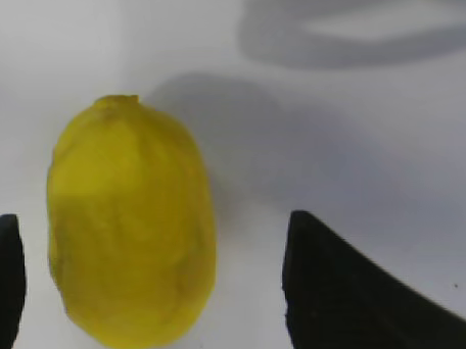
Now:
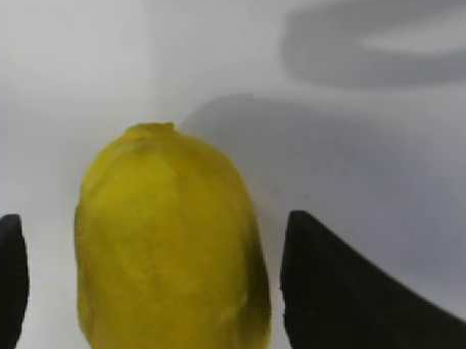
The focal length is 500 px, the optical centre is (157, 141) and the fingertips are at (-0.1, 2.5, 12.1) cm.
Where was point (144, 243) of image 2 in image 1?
[110, 199]
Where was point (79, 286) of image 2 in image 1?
[50, 235]
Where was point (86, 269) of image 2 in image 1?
[57, 222]
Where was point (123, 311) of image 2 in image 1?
[90, 256]
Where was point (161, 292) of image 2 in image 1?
[123, 240]
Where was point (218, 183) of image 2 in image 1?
[177, 148]
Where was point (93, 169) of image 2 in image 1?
[65, 135]
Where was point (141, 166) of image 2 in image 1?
[109, 133]
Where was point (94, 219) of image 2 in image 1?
[65, 179]
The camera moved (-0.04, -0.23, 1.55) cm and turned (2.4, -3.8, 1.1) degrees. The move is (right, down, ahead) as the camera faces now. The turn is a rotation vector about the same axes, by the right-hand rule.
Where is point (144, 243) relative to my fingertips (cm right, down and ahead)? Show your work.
Same point in image 1: (110, 199)
Lens distortion: small
Without the rotation = (110, 199) rotated by (-2.4, 3.8, -1.1) degrees = (144, 221)
Disparity in y = 221 - 243 = -22 px
Pixels from centre = 221 - 141 = 80 px
Depth = (focal length × move down - pixels from centre × move ahead) / disparity = (500 × (-0.23) - 80 × 1.55) / (-22) = (-115 - 124) / (-22) = -239 / (-22) = 10.9 cm
Right of the camera = (x - centre x) × depth / focal length = (144 - 157) × 10.9 / 500 = -0.3 cm
Down from the camera = (y - centre y) × depth / focal length = (243 - 141) × 10.9 / 500 = 2.2 cm
From the fingertips = (right, down, depth) - fingertips = (-0.3, 2.2, 10.9) - (-0.1, 2.5, 12.1) = (-0.2, -0.3, -1.2) cm
Is that point where the fingertips would close? yes
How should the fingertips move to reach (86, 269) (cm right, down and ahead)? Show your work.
Same point in image 1: (57, 222)
Lens distortion: small
Without the rotation = (57, 222) rotated by (-2.4, 3.8, -1.1) degrees = (92, 244)
Disparity in y = 244 - 269 = -25 px
Pixels from centre = 244 - 141 = 103 px
Depth = (focal length × move down - pixels from centre × move ahead) / disparity = (500 × (-0.23) - 103 × 1.55) / (-25) = (-115 - 159.65) / (-25) = -274.65 / (-25) = 11.0 cm
Right of the camera = (x - centre x) × depth / focal length = (86 - 157) × 11.0 / 500 = -1.6 cm
Down from the camera = (y - centre y) × depth / focal length = (269 - 141) × 11.0 / 500 = 2.8 cm
From the fingertips = (right, down, depth) - fingertips = (-1.6, 2.8, 11.0) - (-0.1, 2.5, 12.1) = (-1.5, 0.3, -1.1) cm
Is that point where the fingertips would close? yes
